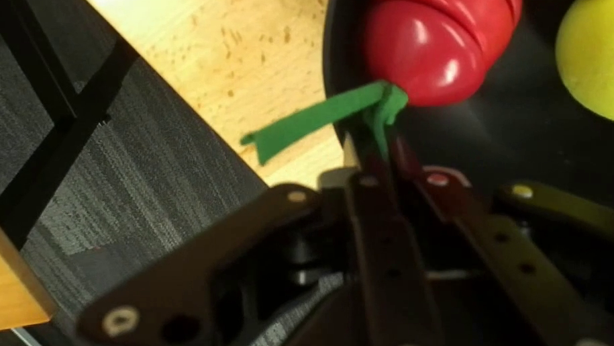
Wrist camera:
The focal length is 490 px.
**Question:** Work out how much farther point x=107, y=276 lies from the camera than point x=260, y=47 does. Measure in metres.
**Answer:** 1.143 m

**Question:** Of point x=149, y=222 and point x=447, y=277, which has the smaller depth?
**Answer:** Point x=447, y=277

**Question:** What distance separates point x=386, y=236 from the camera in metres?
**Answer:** 0.097 m

